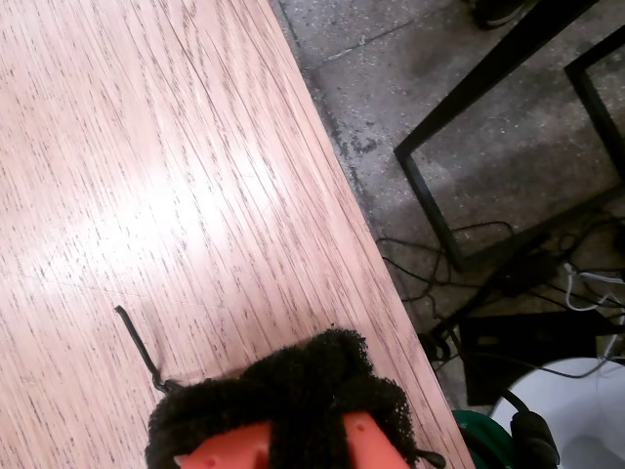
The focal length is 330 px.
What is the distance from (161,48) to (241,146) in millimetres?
38

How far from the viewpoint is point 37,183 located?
0.101 m

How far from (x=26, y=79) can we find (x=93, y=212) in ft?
0.149

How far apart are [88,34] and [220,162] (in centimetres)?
5.6

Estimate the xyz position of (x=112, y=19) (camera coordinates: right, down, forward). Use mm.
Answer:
(-52, -65, 101)

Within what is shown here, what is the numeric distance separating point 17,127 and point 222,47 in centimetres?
6.7

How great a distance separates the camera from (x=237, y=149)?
0.326ft

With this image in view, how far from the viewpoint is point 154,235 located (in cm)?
10.0

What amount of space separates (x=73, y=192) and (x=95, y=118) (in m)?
0.023

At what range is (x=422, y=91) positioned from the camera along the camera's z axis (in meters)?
0.510

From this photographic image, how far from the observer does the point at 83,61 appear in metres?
0.100

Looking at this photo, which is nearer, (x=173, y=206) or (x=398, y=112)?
(x=173, y=206)

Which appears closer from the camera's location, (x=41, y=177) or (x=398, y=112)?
(x=41, y=177)

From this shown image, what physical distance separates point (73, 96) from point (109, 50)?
0.018 metres

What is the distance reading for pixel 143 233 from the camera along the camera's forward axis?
0.100m

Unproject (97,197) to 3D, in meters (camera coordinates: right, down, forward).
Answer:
(-0.057, -0.011, 0.100)

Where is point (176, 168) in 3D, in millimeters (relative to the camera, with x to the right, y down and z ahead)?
(-33, -20, 100)

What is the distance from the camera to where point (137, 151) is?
100mm

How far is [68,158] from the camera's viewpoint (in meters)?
0.101

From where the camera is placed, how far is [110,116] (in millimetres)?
100
